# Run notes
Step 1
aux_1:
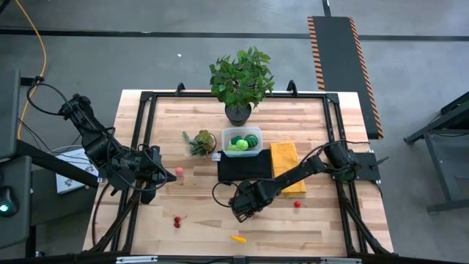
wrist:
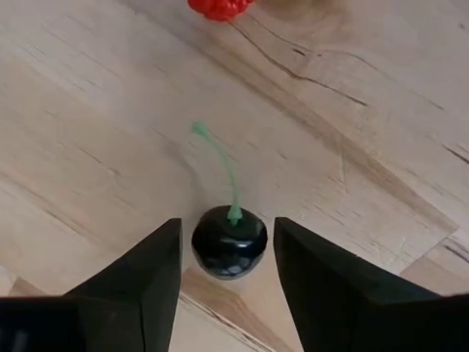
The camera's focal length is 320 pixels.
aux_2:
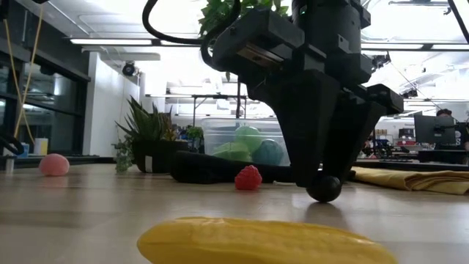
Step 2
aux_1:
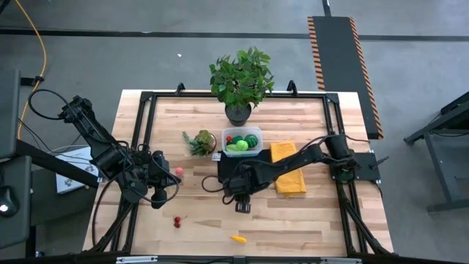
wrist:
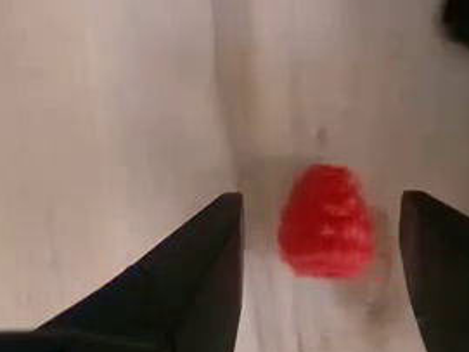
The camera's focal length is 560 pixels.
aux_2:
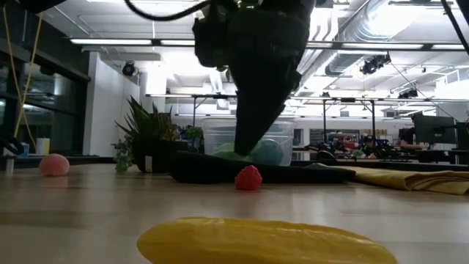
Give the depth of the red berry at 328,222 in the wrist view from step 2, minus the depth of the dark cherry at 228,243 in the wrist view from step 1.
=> 3.1 centimetres
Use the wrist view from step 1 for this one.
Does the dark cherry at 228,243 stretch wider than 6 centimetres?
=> nope
